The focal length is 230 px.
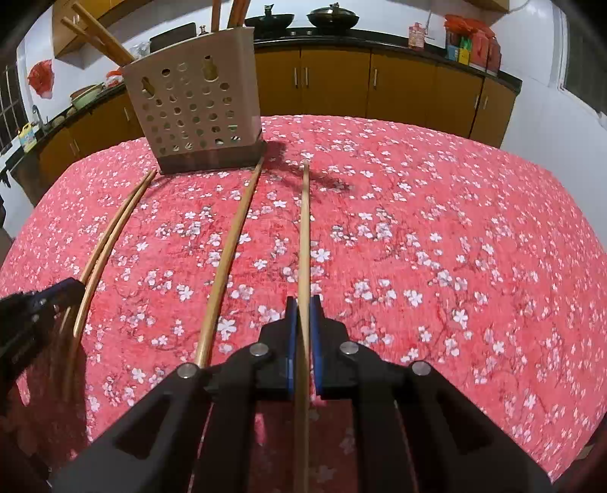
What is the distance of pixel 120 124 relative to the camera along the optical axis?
1081mm

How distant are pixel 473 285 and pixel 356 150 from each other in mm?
191

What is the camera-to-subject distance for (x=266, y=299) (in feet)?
0.447

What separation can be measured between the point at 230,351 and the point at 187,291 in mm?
52

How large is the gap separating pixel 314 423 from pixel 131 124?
1815 mm

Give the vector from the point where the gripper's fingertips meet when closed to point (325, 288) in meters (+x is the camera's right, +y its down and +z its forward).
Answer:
(0.013, -0.012, 0.011)

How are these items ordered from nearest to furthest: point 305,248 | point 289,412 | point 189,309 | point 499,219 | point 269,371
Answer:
point 269,371, point 289,412, point 189,309, point 305,248, point 499,219

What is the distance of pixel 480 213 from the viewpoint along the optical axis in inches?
7.21

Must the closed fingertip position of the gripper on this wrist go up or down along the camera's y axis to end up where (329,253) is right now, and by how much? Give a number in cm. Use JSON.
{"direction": "up", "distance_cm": 3.2}

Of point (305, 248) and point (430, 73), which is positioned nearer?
point (305, 248)

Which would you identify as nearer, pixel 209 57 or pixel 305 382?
pixel 305 382

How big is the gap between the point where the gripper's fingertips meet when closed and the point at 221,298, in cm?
5.2

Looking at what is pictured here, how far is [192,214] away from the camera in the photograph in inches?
7.34

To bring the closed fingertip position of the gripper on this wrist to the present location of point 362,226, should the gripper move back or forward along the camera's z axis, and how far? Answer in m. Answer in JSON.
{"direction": "forward", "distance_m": 0.043}

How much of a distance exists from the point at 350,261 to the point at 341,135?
7.77 inches

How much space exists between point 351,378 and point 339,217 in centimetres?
13.2

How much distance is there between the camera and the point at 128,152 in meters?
0.302

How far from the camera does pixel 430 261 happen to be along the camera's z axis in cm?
14.9

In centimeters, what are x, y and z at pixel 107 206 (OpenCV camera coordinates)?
(-23.7, -5.0, 20.7)

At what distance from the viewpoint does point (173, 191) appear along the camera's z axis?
214 mm

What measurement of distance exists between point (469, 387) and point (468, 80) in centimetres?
168.8

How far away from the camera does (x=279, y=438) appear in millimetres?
86

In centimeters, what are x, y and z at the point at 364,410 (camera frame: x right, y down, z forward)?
(1.6, 4.3, 4.9)

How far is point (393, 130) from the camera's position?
29.7 cm

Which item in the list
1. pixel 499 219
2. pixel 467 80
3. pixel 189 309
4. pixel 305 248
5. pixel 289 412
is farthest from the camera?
pixel 467 80

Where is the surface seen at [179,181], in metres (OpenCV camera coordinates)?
(-0.135, -0.072, 0.223)

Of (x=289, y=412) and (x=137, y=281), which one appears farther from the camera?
(x=137, y=281)
